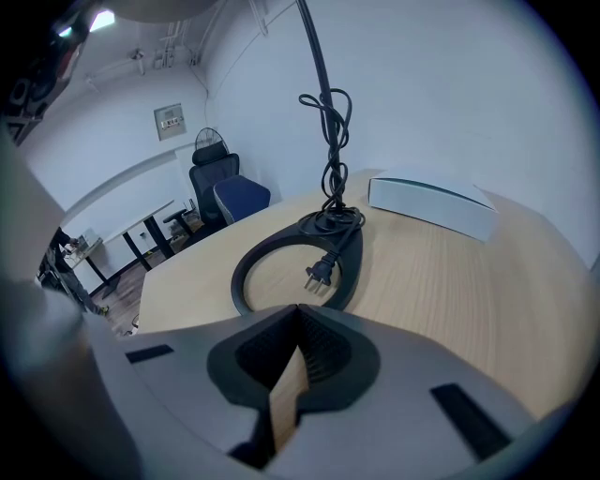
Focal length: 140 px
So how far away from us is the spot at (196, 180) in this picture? Approx. 106.0 centimetres.
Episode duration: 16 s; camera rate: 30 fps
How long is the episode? 16 s
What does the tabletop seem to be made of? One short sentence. It seems to be made of light wood or a wood-look laminate.
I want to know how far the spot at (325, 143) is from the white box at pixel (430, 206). Approx. 86.5 centimetres.
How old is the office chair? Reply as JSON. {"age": null, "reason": "can't tell from the photo"}
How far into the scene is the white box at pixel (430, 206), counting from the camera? Approx. 19.1 centimetres.
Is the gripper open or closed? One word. Open
